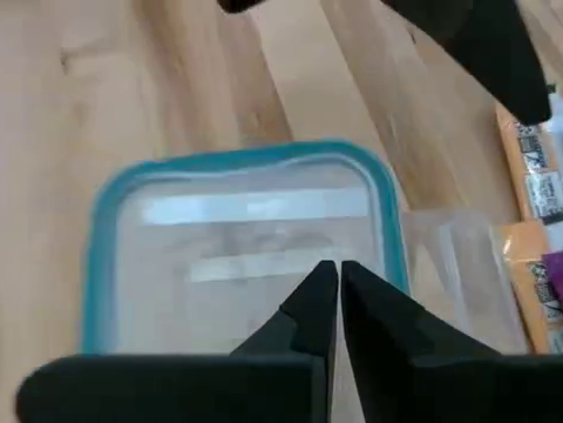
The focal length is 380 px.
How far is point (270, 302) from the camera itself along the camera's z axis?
8.62 inches

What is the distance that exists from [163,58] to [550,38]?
26.9 cm

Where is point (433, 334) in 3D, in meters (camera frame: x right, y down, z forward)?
(0.026, 0.021, 0.063)

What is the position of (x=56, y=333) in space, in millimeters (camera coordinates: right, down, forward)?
(-133, 72, 234)

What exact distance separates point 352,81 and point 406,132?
5.3 centimetres

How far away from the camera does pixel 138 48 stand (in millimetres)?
293

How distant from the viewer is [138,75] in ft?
0.936

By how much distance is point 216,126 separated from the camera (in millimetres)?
263

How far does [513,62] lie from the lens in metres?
0.119

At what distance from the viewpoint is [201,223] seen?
0.241 metres

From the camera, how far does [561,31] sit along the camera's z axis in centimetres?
23.7

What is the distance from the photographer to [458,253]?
0.693 ft

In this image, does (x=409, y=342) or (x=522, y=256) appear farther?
(x=522, y=256)

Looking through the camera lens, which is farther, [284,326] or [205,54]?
[205,54]

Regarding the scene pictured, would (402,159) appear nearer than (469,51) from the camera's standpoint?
No

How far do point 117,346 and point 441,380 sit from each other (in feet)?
0.721

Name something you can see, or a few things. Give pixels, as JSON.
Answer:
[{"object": "clear rectangular tub", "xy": [245, 254]}]

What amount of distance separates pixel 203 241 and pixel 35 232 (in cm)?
11.4
